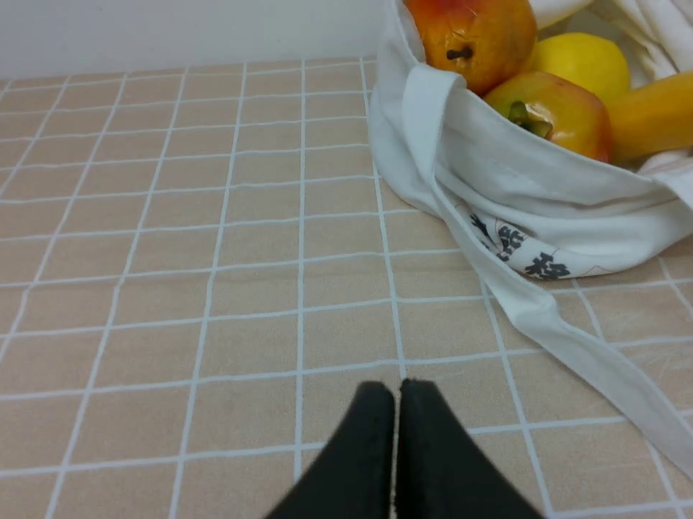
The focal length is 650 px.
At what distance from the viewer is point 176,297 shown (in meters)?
0.337

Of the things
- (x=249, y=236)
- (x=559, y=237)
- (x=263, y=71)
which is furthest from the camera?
(x=263, y=71)

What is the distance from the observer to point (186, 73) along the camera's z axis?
53.3 centimetres

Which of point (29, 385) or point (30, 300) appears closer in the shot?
point (29, 385)

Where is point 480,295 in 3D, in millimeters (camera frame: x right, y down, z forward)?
(67, 18, 322)

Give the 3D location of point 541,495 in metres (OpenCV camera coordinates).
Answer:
(0.074, 0.089, 0.242)

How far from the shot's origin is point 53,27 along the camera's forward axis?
0.522 m

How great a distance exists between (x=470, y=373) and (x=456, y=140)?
0.355 feet

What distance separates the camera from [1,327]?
328mm

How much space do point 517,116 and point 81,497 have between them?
0.254 m

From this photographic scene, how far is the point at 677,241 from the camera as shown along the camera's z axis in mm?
344

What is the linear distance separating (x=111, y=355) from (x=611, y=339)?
0.761 feet

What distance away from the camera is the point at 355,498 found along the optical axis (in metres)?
0.077

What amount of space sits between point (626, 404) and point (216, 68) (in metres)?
0.414

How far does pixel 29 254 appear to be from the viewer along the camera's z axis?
369 mm

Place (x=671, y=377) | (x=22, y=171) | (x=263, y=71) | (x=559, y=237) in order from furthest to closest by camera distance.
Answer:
(x=263, y=71), (x=22, y=171), (x=559, y=237), (x=671, y=377)

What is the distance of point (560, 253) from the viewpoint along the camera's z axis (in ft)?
1.021

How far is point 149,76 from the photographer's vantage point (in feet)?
1.753

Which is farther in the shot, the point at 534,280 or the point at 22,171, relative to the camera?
the point at 22,171

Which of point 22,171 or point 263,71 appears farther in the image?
point 263,71

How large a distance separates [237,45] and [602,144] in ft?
1.072

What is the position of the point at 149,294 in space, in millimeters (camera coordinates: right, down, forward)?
(-100, 18, 339)
